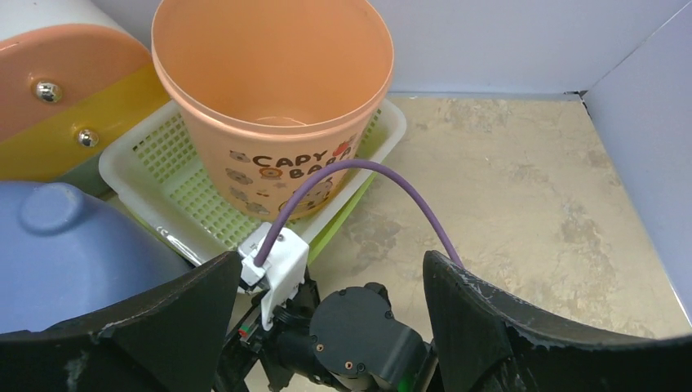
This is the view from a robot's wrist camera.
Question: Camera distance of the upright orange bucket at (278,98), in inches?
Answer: About 20.5 inches.

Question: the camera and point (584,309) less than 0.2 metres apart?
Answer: no

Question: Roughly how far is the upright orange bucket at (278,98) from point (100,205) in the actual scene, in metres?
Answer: Looks like 0.312 metres.

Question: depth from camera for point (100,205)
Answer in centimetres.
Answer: Looks like 26.0 centimetres.

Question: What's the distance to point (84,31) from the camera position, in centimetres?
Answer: Depth: 32.5 centimetres.

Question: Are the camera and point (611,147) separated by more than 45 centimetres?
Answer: yes

